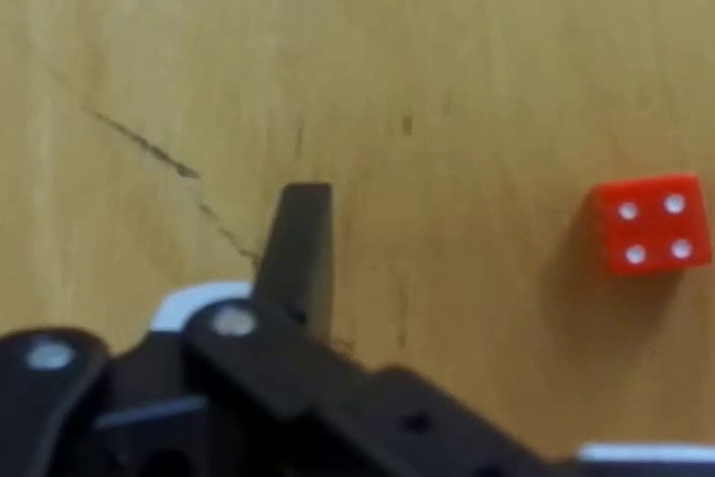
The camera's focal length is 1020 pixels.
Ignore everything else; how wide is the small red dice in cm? 1.7
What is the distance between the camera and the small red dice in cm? 16.2
